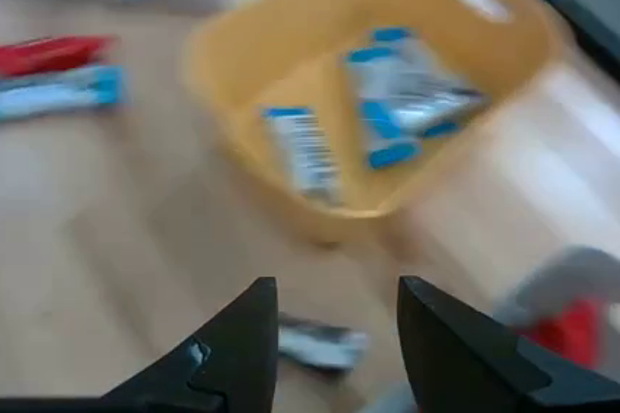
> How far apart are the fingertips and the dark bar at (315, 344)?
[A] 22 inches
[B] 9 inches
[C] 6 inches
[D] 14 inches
[C] 6 inches
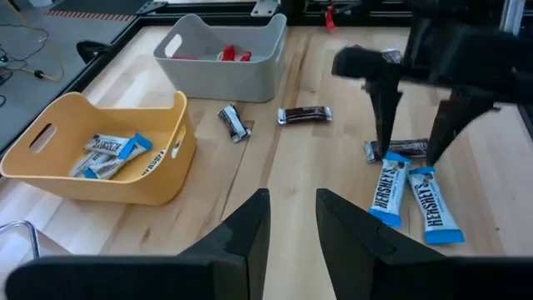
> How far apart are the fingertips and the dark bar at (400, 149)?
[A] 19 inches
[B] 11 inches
[B] 11 inches
